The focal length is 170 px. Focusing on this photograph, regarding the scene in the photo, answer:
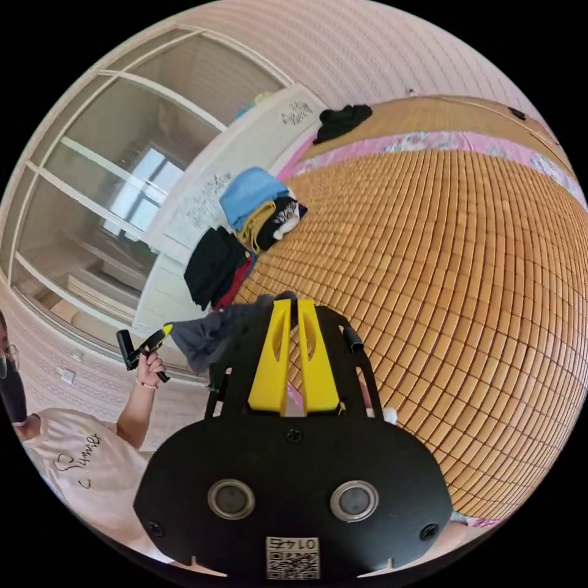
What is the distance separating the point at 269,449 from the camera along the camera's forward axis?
4.0cm

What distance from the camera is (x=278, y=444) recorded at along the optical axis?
4.1 cm

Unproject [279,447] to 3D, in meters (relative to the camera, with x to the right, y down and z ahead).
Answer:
(-0.005, 0.044, 0.041)

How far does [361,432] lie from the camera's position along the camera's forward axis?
43mm

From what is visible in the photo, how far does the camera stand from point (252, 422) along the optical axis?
47 mm

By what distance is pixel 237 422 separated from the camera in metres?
0.047

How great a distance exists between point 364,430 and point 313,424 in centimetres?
1.7

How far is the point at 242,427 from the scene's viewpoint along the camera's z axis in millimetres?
45

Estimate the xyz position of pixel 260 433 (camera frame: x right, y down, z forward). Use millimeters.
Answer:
(-11, 42, 44)

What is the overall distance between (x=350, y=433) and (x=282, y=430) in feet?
0.071

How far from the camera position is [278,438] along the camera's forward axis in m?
0.043

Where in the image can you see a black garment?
(343,119)

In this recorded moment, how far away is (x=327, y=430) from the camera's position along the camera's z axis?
0.045m

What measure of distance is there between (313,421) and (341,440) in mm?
11

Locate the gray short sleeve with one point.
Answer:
[206,333]
